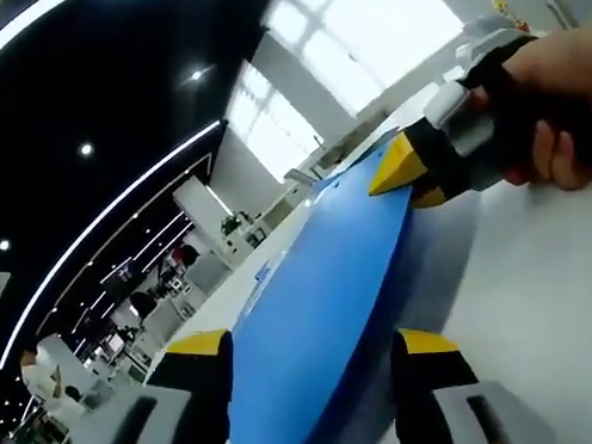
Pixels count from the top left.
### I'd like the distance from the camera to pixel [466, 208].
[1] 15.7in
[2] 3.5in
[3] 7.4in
[3] 7.4in

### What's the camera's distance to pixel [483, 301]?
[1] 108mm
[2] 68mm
[1] 108mm

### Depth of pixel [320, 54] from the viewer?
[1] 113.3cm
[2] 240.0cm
[2] 240.0cm

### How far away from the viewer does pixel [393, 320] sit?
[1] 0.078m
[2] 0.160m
[2] 0.160m

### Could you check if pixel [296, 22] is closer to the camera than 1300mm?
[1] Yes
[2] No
[2] No

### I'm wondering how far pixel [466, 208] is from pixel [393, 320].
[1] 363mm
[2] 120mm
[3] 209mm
[2] 120mm

